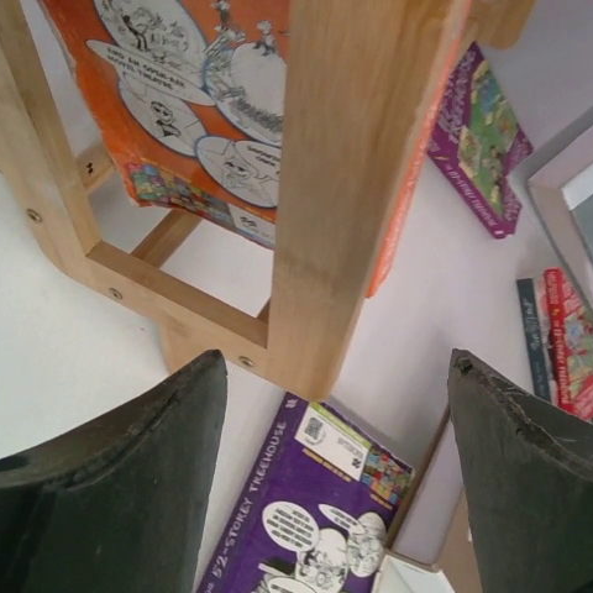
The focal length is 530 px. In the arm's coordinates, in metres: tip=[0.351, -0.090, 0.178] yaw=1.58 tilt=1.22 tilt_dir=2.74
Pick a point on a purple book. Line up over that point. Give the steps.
Purple book: pixel (302, 540)
Going straight down, the gripper lands at: (84, 371)
Gap right in the image ≈ 0.131 m
Gap up in the image ≈ -0.103 m
Image right, in the arm's axes = (cos(yaw), sin(yaw)) = (cos(1.58), sin(1.58)) = (-0.009, 1.000)
Image up, in the arm's axes = (-sin(yaw), cos(yaw)) = (-1.000, -0.009)
Move = gap right · image right + gap up · image up = 0.131 · (-0.009, 1.000) + (-0.103) · (-1.000, -0.009) = (0.102, 0.132) m
Goal = tip + move = (0.351, -0.090) + (0.102, 0.132) = (0.453, 0.042) m
Length of the move = √(0.102² + 0.132²) = 0.167 m
Lined up to begin with (within 0.02 m)? 0.167 ≥ 0.02, so no
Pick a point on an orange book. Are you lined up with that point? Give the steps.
Orange book: pixel (177, 61)
Going straight down, the gripper lands at: (84, 371)
Gap right in the image ≈ -0.033 m, ignoring height (the point only appears right of the landing spot because of the viewpoint)
Gap up in the image ≈ 0.093 m
Image right, in the arm's axes = (cos(yaw), sin(yaw)) = (cos(1.58), sin(1.58)) = (-0.009, 1.000)
Image up, in the arm's axes = (-sin(yaw), cos(yaw)) = (-1.000, -0.009)
Move = gap right · image right + gap up · image up = -0.033 · (-0.009, 1.000) + 0.093 · (-1.000, -0.009) = (-0.093, -0.034) m
Goal = tip + move = (0.351, -0.090) + (-0.093, -0.034) = (0.258, -0.124) m
Length of the move = √((-0.093)² + (-0.034)²) = 0.099 m
Lined up (within 0.02 m)? 0.099 ≥ 0.02, so no
